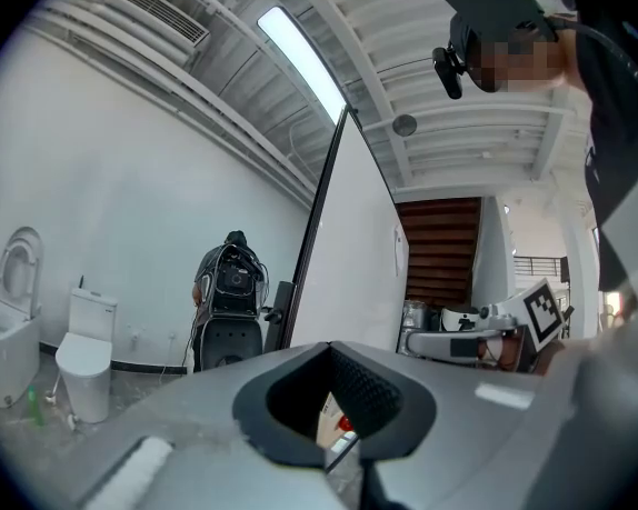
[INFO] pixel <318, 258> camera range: 329 millimetres
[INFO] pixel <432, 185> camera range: 1743 millimetres
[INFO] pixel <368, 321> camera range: 569 millimetres
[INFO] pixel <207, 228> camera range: 1571 millimetres
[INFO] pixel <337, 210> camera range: 381 millimetres
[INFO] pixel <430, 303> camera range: 2873 millimetres
